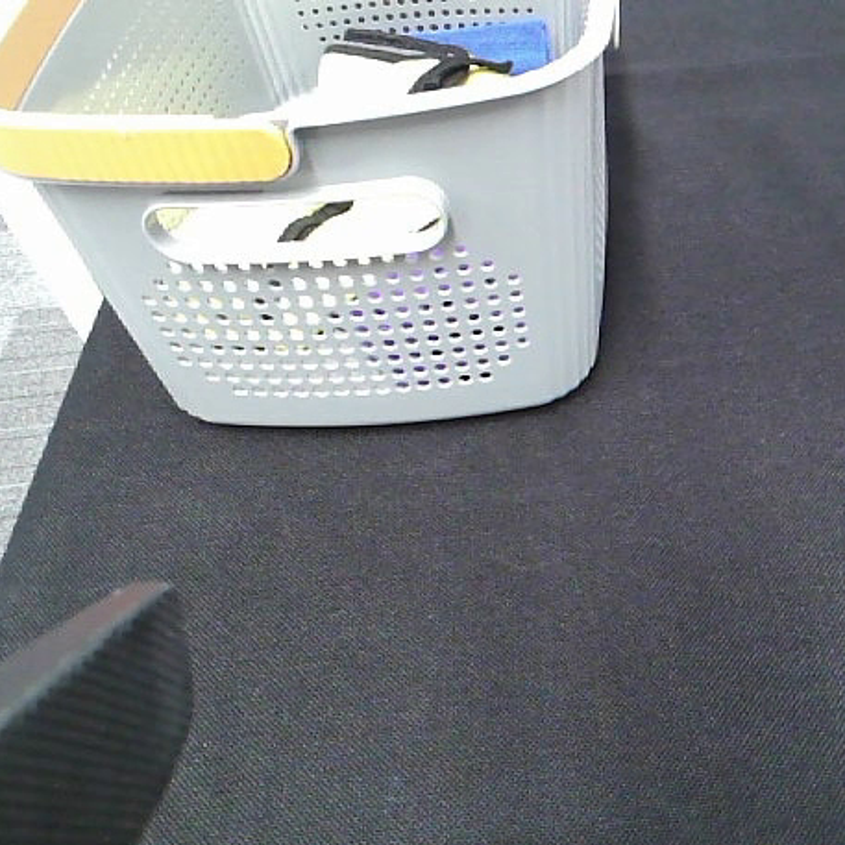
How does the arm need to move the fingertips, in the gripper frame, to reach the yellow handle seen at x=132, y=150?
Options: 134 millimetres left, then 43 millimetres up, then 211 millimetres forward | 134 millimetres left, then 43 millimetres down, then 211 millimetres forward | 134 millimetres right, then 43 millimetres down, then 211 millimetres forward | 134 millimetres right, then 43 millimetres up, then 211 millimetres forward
134 millimetres left, then 43 millimetres up, then 211 millimetres forward
